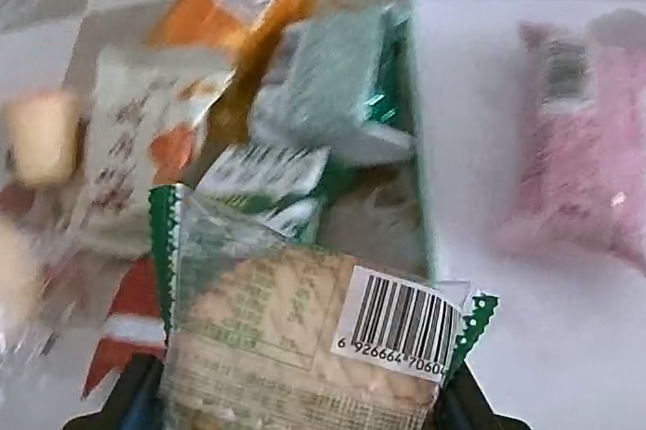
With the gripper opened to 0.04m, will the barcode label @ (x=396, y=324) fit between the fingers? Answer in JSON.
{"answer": true}
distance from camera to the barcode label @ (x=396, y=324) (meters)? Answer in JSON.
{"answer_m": 0.104}
